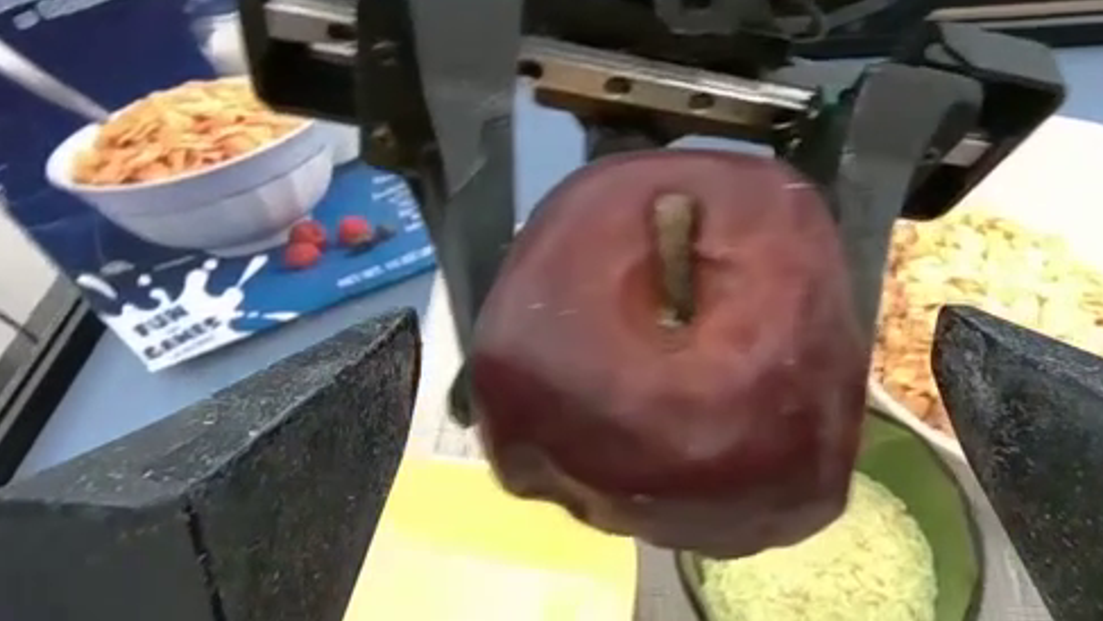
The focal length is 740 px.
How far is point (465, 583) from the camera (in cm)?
32.0
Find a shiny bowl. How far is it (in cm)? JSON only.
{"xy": [900, 461], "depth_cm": 24.0}
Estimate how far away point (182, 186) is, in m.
0.356
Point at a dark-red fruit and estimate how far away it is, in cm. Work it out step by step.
Position in the image: (669, 361)
Opposite edges: (638, 535), (711, 152)
Size in pixels = sqrt((711 - 638)^2 + (535 - 152)^2) = 390 px
Actual size: about 5.5 cm
Distance from the camera = focal length * actual size / size in pixels = 740 * 5.5 / 390 = 10.4 cm
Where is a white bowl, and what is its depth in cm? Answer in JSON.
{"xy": [220, 211], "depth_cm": 37.0}
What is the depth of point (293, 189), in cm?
37.8
